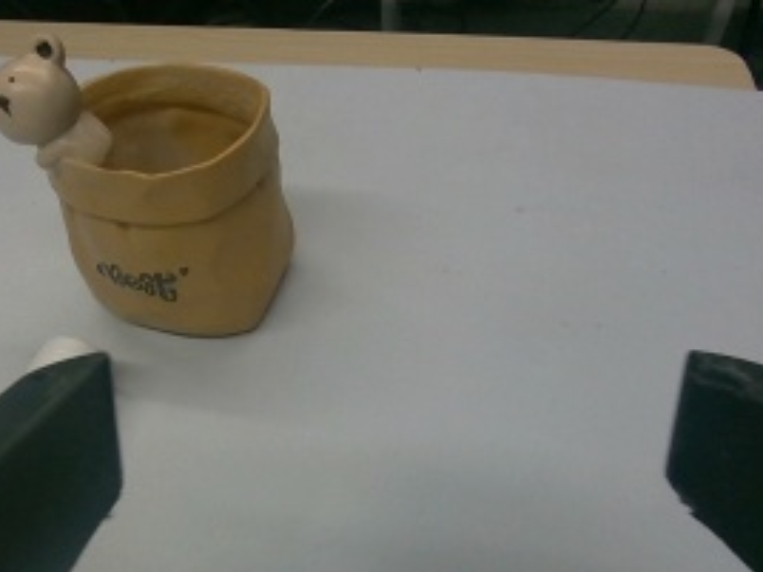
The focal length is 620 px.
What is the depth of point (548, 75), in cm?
34.7
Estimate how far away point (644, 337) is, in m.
0.226
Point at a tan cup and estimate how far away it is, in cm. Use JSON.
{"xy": [177, 220], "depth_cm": 19.2}
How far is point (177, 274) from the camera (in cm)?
20.9
